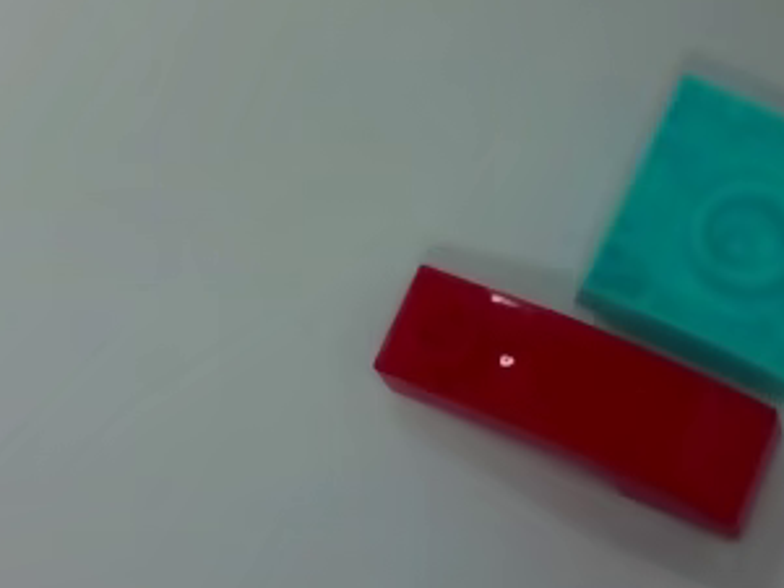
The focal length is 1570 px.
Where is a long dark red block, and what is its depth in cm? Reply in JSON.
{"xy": [681, 438], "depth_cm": 19.2}
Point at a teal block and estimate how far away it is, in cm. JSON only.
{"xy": [746, 243], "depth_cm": 19.8}
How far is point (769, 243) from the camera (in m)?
0.198
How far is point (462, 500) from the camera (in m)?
0.201
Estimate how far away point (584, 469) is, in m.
0.200
